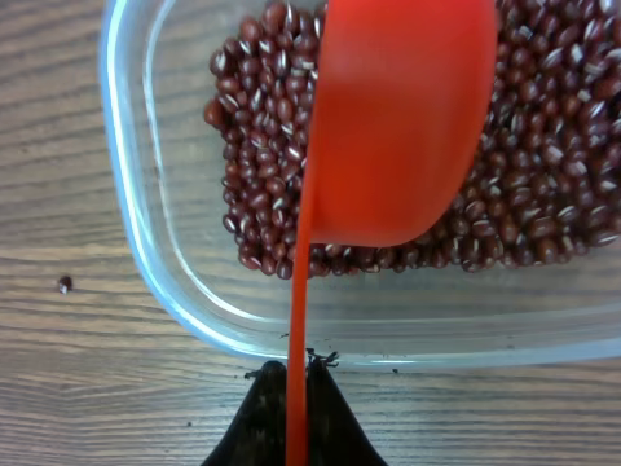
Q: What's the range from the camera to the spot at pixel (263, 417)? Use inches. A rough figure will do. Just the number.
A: 3
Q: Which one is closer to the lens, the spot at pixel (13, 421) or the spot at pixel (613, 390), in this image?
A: spot at pixel (613, 390)
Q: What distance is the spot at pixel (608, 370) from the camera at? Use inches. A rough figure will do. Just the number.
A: 7
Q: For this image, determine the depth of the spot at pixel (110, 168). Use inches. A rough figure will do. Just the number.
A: 7
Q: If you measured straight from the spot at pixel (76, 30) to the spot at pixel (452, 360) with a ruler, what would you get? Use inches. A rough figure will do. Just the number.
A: 8
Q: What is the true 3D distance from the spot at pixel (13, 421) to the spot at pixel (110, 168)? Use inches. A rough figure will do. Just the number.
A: 6
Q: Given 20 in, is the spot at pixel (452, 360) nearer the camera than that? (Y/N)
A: Y
